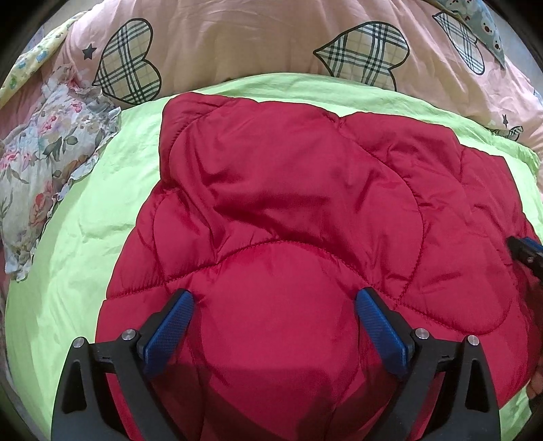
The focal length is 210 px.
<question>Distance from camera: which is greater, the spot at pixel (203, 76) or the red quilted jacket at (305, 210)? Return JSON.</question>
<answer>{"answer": "spot at pixel (203, 76)"}</answer>
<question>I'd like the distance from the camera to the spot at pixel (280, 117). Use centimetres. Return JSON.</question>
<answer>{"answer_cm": 14.3}</answer>
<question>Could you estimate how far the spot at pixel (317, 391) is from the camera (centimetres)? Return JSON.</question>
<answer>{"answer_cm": 7.9}</answer>
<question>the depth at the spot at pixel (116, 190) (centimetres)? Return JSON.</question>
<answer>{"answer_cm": 25.9}</answer>
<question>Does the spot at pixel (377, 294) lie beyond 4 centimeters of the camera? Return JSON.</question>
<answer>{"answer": true}</answer>
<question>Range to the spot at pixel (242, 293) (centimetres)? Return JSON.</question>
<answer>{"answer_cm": 10.8}</answer>
